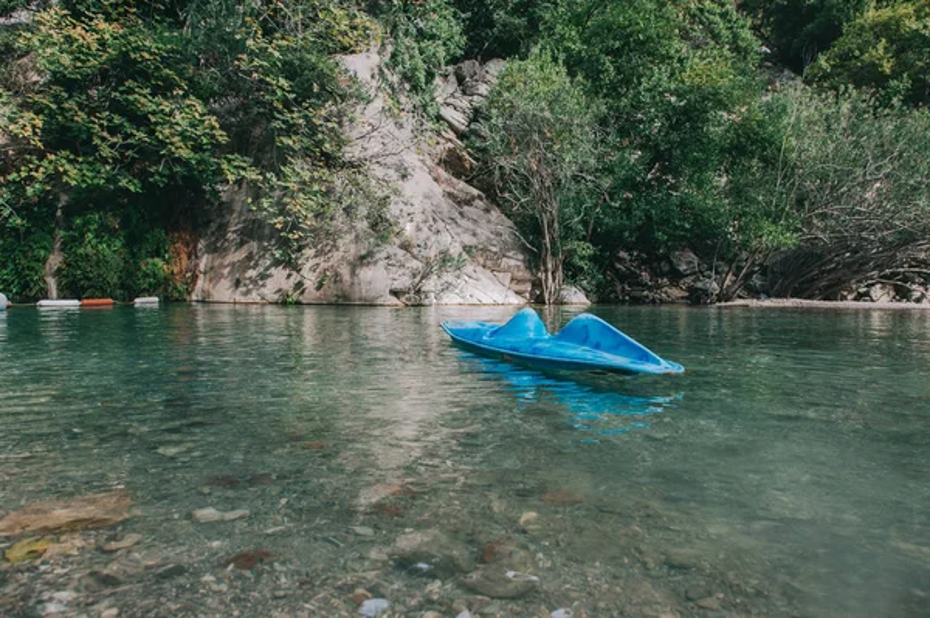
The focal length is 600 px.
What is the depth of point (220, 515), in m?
2.21
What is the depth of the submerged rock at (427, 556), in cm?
193.6
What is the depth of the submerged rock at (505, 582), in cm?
177.5
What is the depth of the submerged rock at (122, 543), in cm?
198.6
